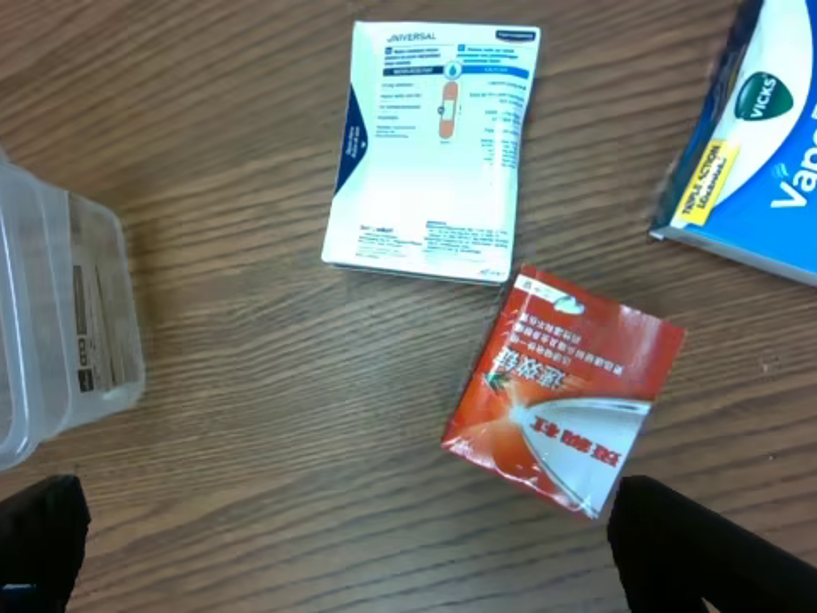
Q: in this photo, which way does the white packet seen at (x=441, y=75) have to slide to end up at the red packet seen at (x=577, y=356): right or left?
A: Right.
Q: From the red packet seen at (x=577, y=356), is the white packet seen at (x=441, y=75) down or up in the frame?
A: Up.
